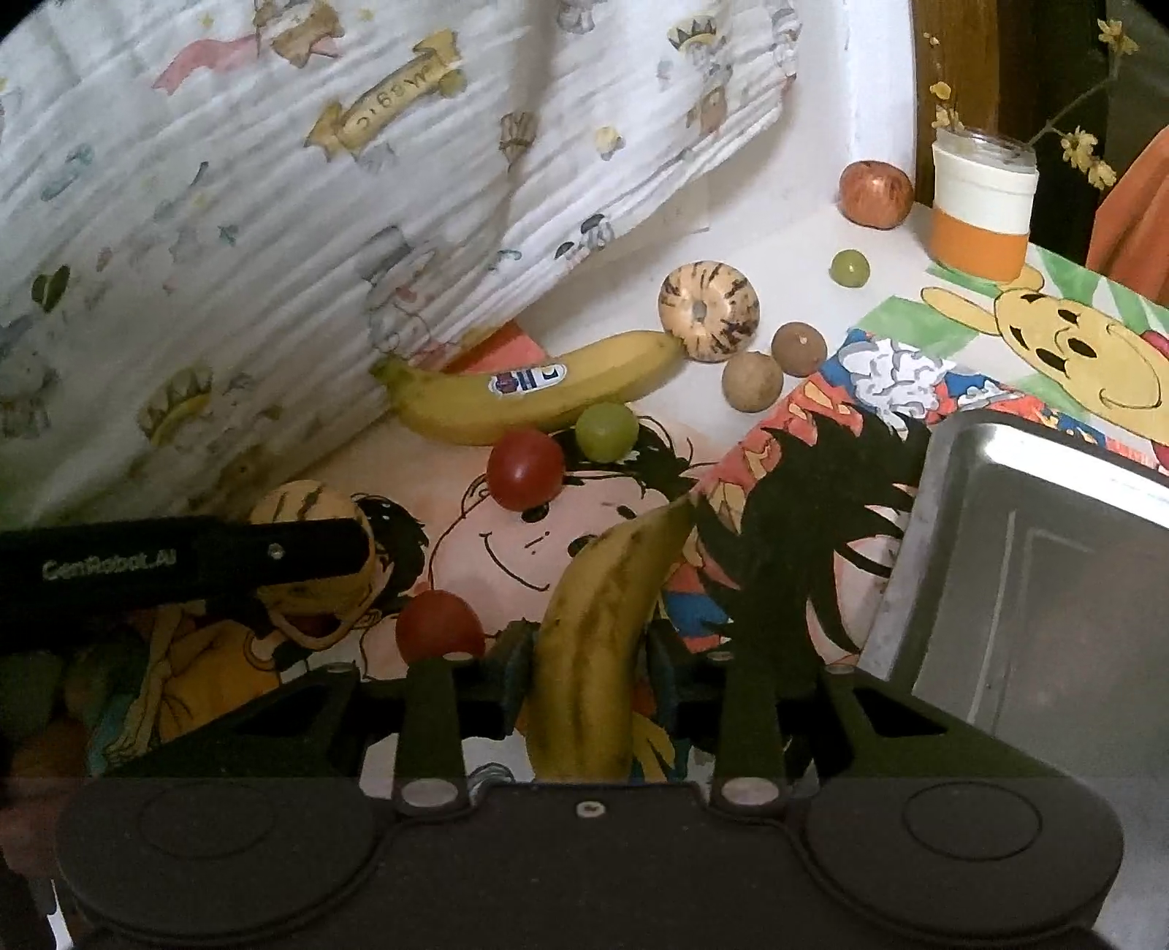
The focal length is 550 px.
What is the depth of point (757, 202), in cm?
35.9
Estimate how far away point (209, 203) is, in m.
0.137
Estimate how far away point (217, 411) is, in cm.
17.9
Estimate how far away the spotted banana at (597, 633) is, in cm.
13.2
